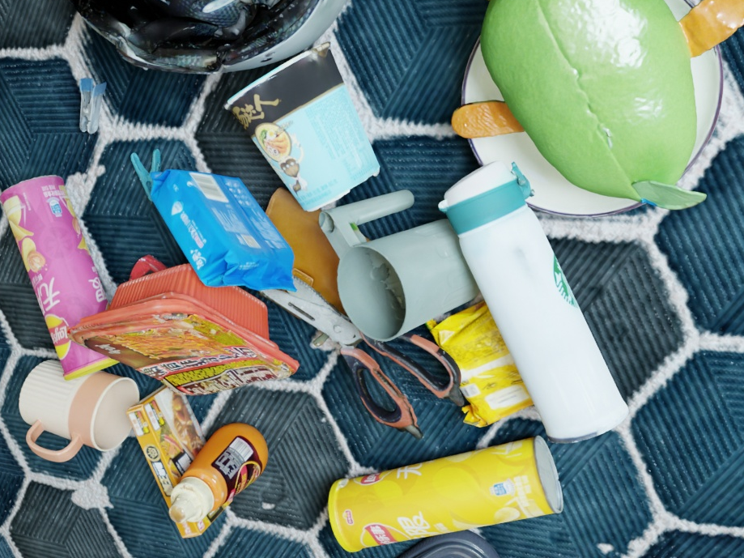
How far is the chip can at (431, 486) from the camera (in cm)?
70.8
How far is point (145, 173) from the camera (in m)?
0.77
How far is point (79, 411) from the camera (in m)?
0.79
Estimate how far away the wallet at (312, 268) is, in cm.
72.7
